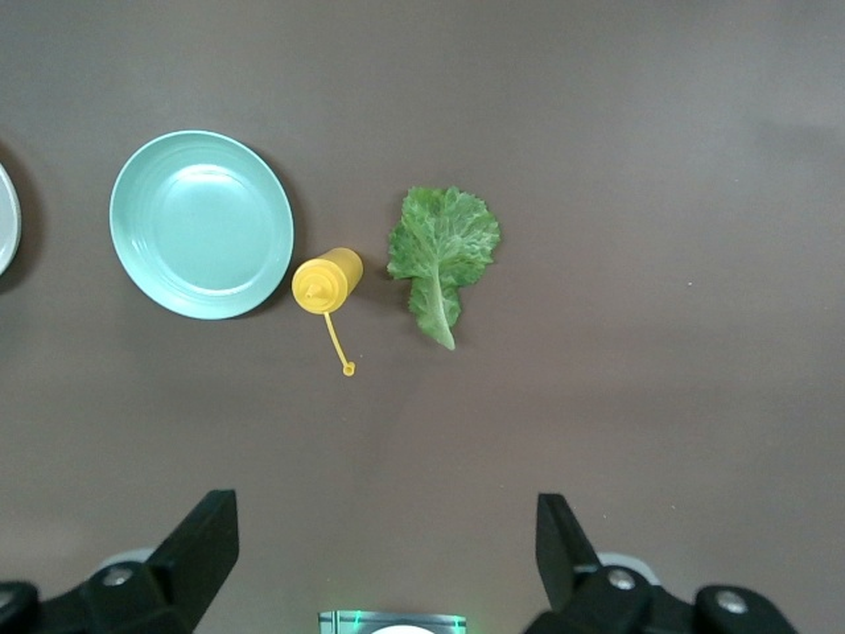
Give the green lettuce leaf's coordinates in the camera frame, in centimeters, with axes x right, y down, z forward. (2.0, -8.6, 54.8)
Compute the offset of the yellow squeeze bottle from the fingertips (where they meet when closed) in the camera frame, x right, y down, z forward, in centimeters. (-7.1, -9.4, 26.1)
